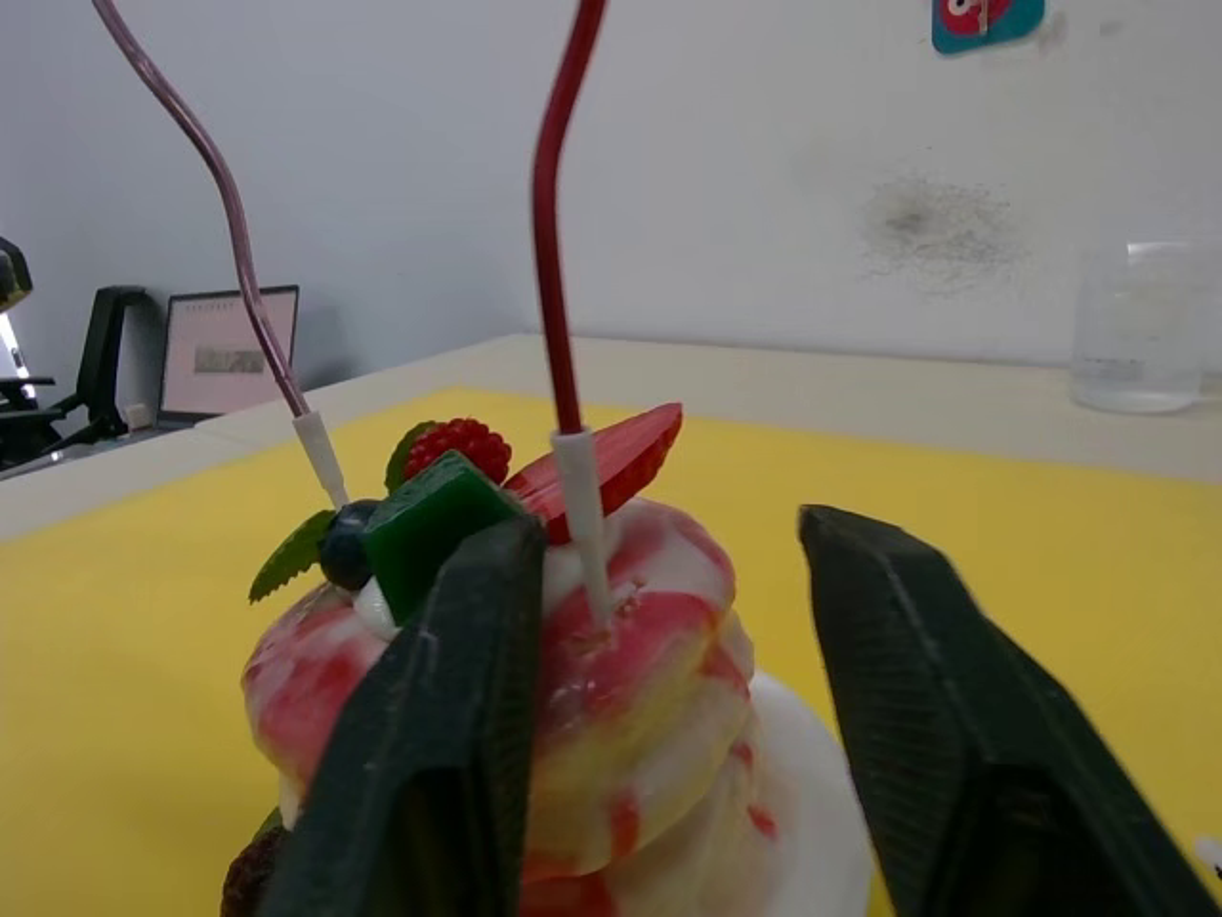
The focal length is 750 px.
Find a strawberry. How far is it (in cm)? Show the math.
Pixel: (464, 434)
Endpoints: (412, 448), (511, 452)
Apparent span = sqrt((511 - 412)**2 + (452 - 448)**2) = 99 px
True span ~ 1.7 cm
Distance from the camera = focal length * true span / apparent span = 750 * 1.7 / 99 = 12.9 cm
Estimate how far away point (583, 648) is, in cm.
9.9
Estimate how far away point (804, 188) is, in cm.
68.8
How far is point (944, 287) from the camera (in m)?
0.632
